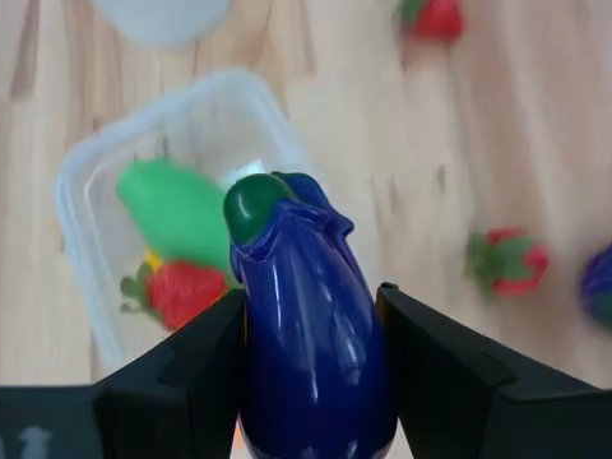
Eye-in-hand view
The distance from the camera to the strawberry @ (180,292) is 0.177 meters.
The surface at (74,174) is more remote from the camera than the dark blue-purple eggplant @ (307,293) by 0.115 meters.
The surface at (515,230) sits 0.227 meters from the camera.
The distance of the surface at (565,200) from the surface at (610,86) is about 0.070 meters.
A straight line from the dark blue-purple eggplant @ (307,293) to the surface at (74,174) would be 0.169 meters long.
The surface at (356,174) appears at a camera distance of 0.241 meters.
